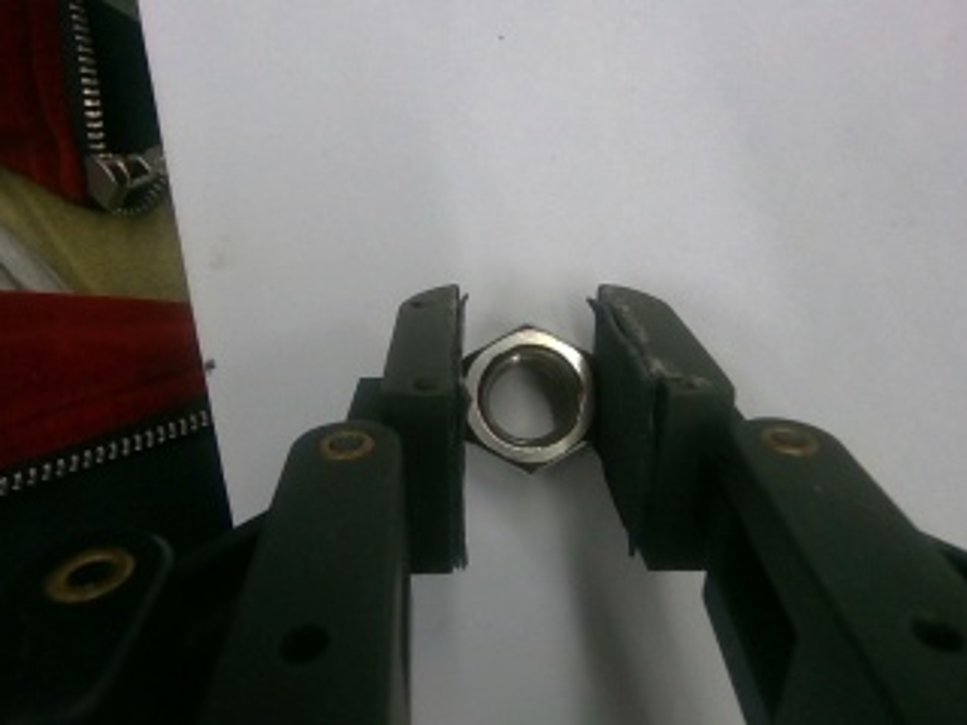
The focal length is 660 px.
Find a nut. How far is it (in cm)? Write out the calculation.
Position in the image: (530, 348)
Opposite edges: (526, 327), (536, 469)
Size in the image = √((536 − 526)² + (469 − 327)²) = 142 px
Real size ≈ 2.0 cm
Depth = focal length × real size / size in the image = 660 × 2.0 / 142 = 9.3 cm
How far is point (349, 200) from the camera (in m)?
0.120
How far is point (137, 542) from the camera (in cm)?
6.1
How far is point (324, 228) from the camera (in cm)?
12.0
